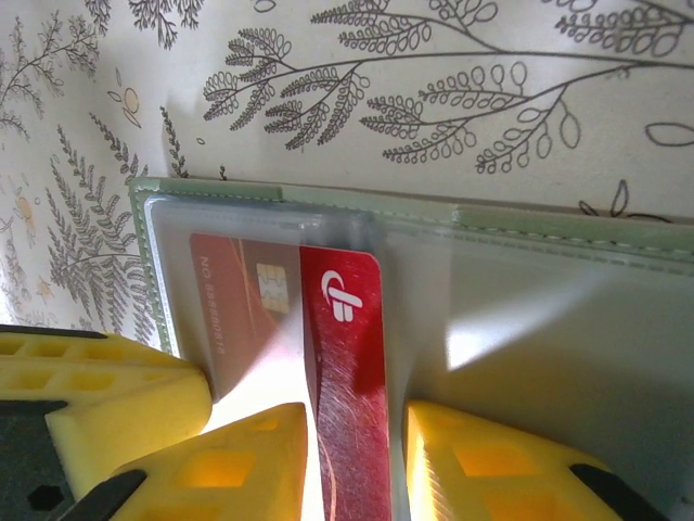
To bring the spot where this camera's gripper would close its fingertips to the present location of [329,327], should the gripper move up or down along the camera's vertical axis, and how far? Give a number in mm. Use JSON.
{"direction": "up", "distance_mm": 21}

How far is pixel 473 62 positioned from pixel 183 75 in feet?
0.254

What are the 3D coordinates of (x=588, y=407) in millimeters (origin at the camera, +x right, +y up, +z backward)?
(40, -25, -70)

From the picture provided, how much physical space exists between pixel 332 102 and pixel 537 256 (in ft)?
0.161

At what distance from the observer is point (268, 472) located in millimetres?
63

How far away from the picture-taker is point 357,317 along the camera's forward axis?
0.284 ft

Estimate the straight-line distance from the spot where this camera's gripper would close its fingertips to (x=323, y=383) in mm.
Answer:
11

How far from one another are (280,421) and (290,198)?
0.159 ft

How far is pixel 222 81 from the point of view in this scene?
0.102m

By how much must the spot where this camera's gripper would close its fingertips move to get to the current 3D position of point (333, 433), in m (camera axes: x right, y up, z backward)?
(-0.005, -0.006, -0.008)

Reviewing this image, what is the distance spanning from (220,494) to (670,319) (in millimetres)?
68

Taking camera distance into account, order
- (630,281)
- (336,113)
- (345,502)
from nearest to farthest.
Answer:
(630,281), (336,113), (345,502)

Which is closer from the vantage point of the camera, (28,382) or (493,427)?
(493,427)

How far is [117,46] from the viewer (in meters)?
0.123

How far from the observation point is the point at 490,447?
0.232ft

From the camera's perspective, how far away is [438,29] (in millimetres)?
69

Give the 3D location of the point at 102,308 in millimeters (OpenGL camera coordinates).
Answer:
(-109, -21, -185)

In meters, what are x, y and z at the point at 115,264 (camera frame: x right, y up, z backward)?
(-0.092, -0.002, -0.164)

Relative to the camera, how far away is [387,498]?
0.322 feet

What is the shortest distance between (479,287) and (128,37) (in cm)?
11.8

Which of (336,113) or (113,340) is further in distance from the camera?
(113,340)

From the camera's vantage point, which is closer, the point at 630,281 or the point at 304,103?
the point at 630,281

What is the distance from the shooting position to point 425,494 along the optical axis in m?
0.070

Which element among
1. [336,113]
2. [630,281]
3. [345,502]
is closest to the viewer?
[630,281]

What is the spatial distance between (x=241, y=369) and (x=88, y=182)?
0.101m

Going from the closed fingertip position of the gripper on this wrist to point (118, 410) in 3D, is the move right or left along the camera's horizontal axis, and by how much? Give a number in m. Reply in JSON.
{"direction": "left", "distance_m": 0.053}

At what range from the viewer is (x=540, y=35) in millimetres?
61
